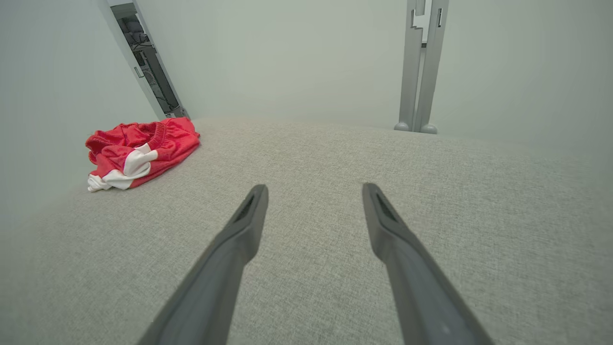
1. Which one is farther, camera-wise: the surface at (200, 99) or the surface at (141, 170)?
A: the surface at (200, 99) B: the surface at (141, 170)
A
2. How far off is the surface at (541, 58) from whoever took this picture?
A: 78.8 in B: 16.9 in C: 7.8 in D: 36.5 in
B
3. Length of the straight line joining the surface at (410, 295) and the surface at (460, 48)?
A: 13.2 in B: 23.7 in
B
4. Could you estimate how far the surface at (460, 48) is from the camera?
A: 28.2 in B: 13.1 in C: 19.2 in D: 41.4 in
C
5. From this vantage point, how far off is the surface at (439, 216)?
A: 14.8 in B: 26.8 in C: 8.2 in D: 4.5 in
C
